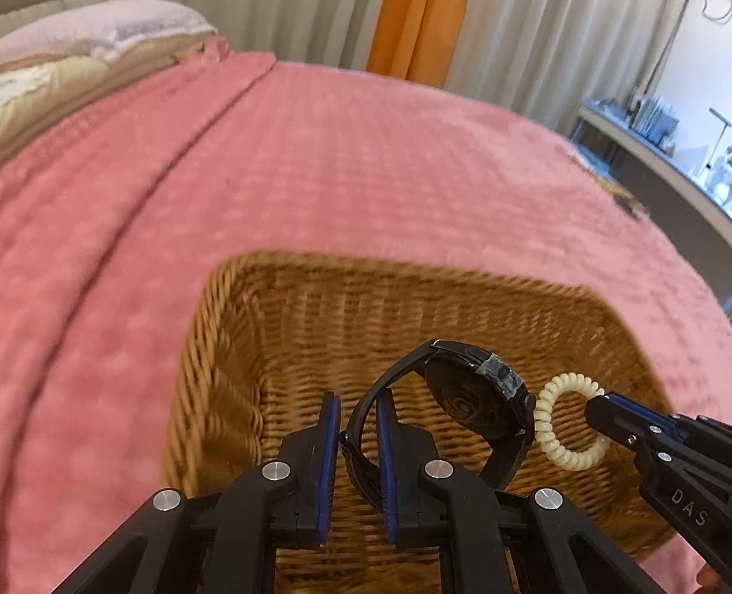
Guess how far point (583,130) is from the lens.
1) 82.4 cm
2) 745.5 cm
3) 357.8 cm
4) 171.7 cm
4

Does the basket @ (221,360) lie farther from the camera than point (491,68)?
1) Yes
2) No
2

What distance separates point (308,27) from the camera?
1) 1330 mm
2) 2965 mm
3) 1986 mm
1

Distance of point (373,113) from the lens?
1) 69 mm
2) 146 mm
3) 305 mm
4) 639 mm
4

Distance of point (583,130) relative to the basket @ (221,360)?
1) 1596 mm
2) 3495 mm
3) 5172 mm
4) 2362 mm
4

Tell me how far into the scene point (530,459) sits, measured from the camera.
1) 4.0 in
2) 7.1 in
2

